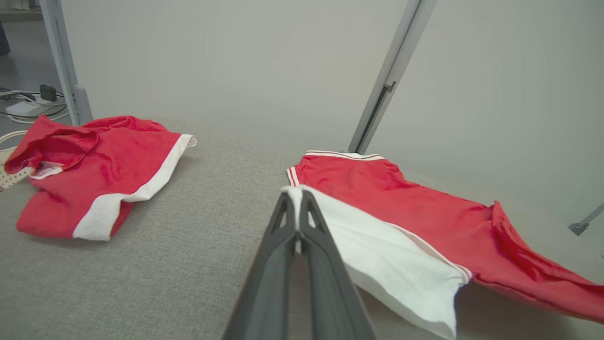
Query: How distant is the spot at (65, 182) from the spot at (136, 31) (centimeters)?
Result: 67.0
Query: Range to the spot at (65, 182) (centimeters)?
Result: 23.0
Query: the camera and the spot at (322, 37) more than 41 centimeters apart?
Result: Yes.
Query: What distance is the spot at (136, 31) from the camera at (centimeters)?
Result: 66.3
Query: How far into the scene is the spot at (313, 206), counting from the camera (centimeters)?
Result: 9.2
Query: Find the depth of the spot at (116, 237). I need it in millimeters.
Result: 234
